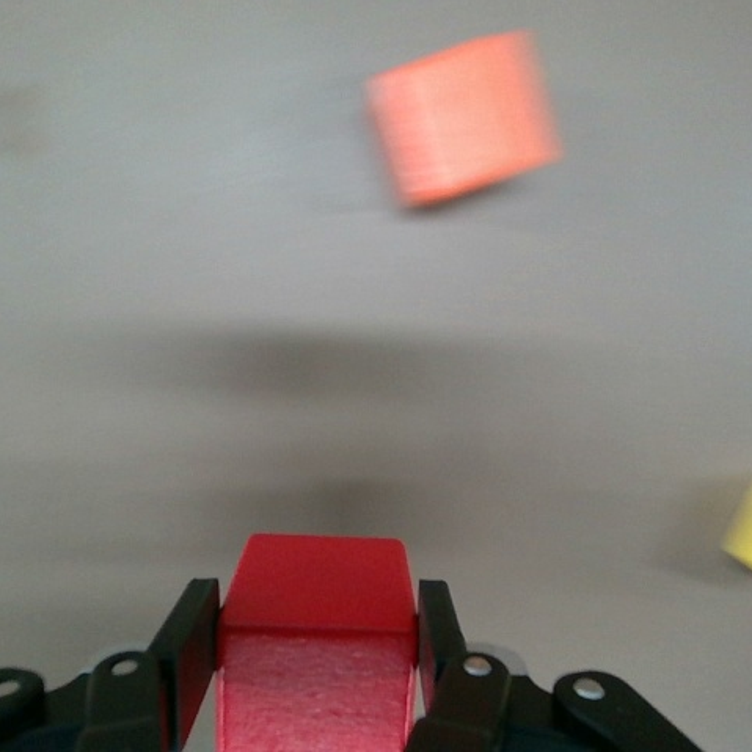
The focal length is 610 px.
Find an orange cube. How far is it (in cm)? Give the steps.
Position in the image: (463, 115)
Endpoints: (443, 51), (488, 184)
Apparent size = sqrt((488 - 443)^2 + (184 - 51)^2) = 140 px
True size: about 5.1 cm
Depth = focal length * true size / apparent size = 610 * 5.1 / 140 = 22.2 cm
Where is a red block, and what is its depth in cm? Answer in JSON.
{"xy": [316, 625], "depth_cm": 14.7}
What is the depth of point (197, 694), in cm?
13.5
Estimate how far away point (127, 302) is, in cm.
28.3
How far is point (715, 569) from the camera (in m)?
0.332
